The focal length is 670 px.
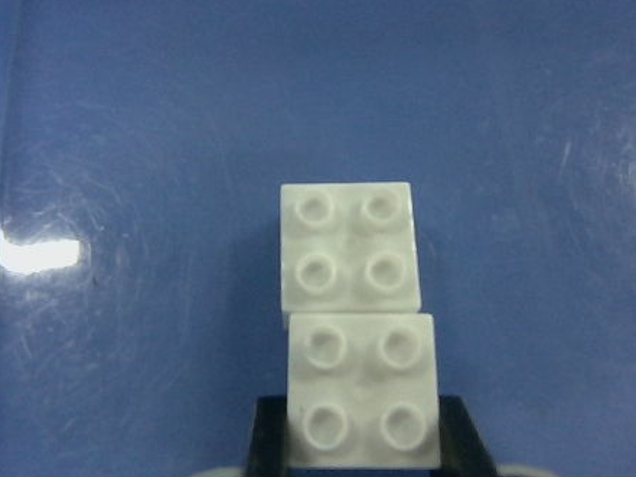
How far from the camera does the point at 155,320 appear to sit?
0.567 ft

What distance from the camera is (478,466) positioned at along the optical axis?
128mm

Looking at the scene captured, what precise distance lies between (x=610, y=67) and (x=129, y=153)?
14.6 cm

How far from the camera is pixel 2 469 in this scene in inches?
6.28

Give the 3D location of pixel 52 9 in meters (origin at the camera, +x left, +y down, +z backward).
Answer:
(0.083, -0.072, -0.206)

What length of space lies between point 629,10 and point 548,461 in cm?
14.1

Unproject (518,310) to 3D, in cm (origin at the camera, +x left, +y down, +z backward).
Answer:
(-5.2, 1.9, -17.6)

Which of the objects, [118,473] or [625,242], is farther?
[625,242]

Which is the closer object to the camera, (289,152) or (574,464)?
(574,464)

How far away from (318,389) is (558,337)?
2.64 inches

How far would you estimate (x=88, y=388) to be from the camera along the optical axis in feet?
0.55

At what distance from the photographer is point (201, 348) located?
0.17m

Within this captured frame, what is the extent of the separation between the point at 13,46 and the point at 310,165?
0.322ft

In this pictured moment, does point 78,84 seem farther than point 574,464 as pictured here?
Yes

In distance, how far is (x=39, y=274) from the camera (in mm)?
176

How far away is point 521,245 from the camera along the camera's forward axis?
18.2 centimetres

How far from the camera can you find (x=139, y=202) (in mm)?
184

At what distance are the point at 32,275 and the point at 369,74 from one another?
11.1 centimetres

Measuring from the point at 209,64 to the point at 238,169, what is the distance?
1.45 inches

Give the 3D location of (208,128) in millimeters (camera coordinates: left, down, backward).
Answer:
(32, -32, -193)

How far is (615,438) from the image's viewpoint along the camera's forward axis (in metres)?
0.17
